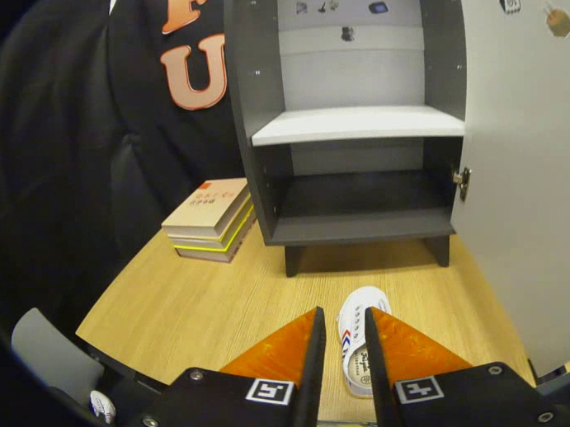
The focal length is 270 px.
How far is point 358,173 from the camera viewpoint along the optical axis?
2.249 ft

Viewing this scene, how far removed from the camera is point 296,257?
548 millimetres

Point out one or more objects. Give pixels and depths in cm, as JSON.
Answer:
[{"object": "wooden table", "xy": [183, 303], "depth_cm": 52.7}, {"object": "dark grey shoe cabinet", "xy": [347, 222], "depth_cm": 48.7}, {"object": "white shelf", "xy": [360, 124], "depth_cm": 39.4}]

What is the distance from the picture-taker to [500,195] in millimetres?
255

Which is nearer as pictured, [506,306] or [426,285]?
[506,306]

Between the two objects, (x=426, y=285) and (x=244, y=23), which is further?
(x=426, y=285)

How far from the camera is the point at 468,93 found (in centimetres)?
29.0

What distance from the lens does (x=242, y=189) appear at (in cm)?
73.0

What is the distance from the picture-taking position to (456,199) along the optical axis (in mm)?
386

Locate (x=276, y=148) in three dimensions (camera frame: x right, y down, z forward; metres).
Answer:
(-0.021, -0.155, 0.556)

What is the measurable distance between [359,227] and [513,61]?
387 mm

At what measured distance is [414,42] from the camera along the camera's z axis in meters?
0.473

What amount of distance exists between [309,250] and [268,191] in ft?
0.707

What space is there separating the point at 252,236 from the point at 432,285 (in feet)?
1.525

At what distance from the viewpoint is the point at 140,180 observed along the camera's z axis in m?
1.056

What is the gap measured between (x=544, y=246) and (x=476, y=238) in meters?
0.149

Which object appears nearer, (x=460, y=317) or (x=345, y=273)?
(x=460, y=317)

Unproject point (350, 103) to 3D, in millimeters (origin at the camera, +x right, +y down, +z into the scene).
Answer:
(151, -315, 607)
